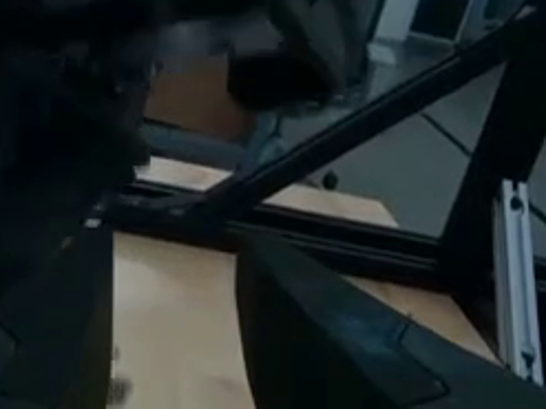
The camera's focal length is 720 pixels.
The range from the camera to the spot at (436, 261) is 25.7 inches.
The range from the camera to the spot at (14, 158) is 6.5 inches.
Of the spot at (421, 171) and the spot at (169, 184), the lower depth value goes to the spot at (169, 184).
